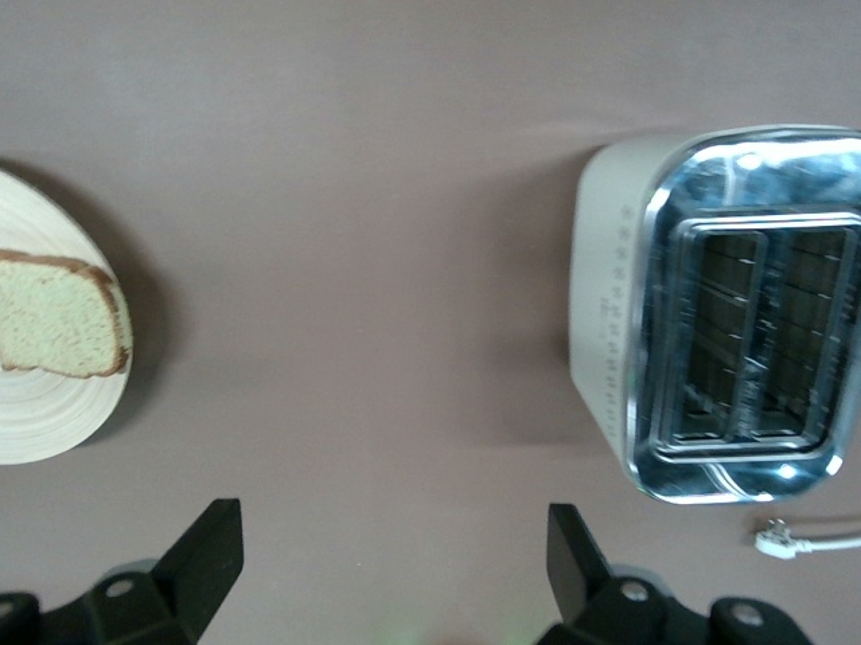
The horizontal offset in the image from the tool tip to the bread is 31.3 cm left.
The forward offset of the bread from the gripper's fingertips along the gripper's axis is 30.0 cm.
